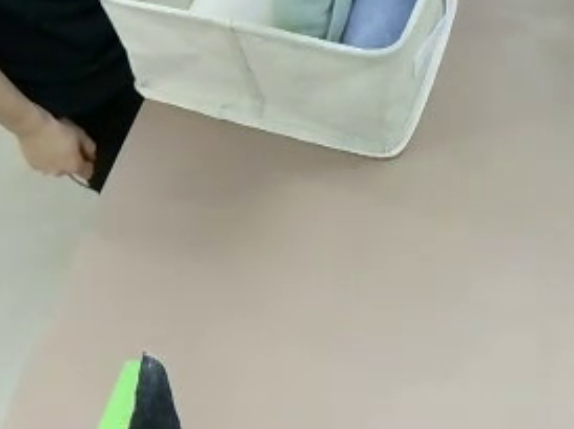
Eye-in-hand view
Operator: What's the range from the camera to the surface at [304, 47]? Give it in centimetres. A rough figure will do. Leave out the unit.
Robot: 58
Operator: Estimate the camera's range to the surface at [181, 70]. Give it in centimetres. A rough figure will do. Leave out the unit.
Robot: 67
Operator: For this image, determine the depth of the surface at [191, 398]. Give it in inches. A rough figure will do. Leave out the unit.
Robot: 23
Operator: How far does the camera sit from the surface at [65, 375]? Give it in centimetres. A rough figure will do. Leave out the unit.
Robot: 61
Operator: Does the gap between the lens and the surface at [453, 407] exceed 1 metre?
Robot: No
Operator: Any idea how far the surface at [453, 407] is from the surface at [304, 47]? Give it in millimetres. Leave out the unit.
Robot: 301
